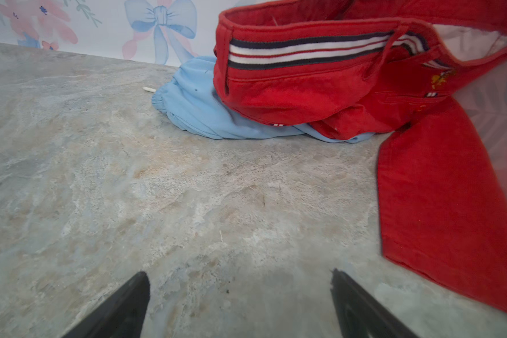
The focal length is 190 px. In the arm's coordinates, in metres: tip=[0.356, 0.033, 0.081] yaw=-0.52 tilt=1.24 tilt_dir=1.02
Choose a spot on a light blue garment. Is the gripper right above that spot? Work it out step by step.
Light blue garment: pixel (187, 99)
Spot straight below the gripper: (230, 316)
Offset right in the picture ≈ -0.066 m
Offset up in the picture ≈ 0.208 m
Picture right, in the arm's axes = (cos(yaw), sin(yaw)) = (cos(-0.52), sin(-0.52)) = (0.868, -0.497)
Picture up, in the arm's axes = (-sin(yaw), cos(yaw)) = (0.497, 0.868)
Move = offset right * picture right + offset up * picture up = -0.066 * (0.868, -0.497) + 0.208 * (0.497, 0.868) = (0.046, 0.213) m
Goal = tip + move = (0.356, 0.033) + (0.046, 0.213) = (0.402, 0.246) m
Length of the move = sqrt(0.046^2 + 0.213^2) = 0.218 m
Lined up (within 0.02 m)? 0.218 >= 0.02, so no
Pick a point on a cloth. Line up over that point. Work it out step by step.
Cloth: pixel (387, 94)
Spot straight below the gripper: (230, 316)
Offset right in the picture ≈ 0.219 m
Offset up in the picture ≈ 0.246 m
Picture right, in the arm's axes = (cos(yaw), sin(yaw)) = (cos(-0.52), sin(-0.52)) = (0.868, -0.497)
Picture up, in the arm's axes = (-sin(yaw), cos(yaw)) = (0.497, 0.868)
Move = offset right * picture right + offset up * picture up = 0.219 * (0.868, -0.497) + 0.246 * (0.497, 0.868) = (0.312, 0.105) m
Goal = tip + move = (0.356, 0.033) + (0.312, 0.105) = (0.668, 0.138) m
Length of the move = sqrt(0.312^2 + 0.105^2) = 0.329 m
Lined up before the move (within 0.02 m)? 0.329 >= 0.02, so no
